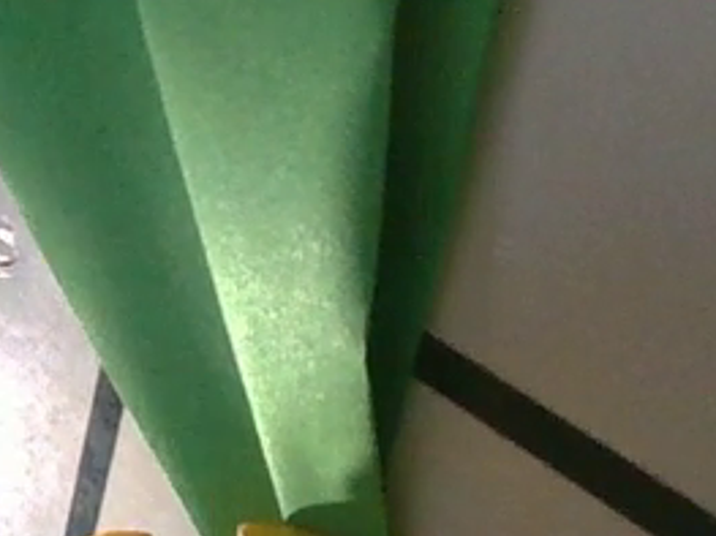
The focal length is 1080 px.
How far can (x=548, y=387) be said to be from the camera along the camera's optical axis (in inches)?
3.02

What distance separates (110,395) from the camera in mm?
105

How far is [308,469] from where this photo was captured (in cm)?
8.9

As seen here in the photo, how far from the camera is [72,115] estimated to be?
9.4 centimetres

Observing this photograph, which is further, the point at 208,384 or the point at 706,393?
the point at 208,384

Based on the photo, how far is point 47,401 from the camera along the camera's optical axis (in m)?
0.111

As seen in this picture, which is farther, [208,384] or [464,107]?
[208,384]

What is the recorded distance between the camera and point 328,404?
86 mm

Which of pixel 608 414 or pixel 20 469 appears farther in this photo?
pixel 20 469

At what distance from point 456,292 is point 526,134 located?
0.013 m

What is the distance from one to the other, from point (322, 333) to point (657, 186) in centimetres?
2.7

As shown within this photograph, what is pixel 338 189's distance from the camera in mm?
78

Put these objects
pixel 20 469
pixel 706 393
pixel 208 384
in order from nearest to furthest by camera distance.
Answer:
1. pixel 706 393
2. pixel 208 384
3. pixel 20 469

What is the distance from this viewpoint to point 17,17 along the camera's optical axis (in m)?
0.095

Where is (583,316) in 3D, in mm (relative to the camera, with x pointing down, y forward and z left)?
(3, 74, -14)

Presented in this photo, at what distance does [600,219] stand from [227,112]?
2.8 cm

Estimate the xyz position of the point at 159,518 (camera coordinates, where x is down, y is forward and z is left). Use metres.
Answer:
(0.025, 0.106, 0.020)

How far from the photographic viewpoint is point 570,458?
0.077m

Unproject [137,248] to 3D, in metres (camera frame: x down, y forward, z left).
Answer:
(-0.002, 0.094, 0.020)

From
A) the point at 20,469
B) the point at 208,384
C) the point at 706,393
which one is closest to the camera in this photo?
the point at 706,393

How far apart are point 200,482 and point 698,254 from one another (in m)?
0.049

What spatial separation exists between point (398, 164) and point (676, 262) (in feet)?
0.064
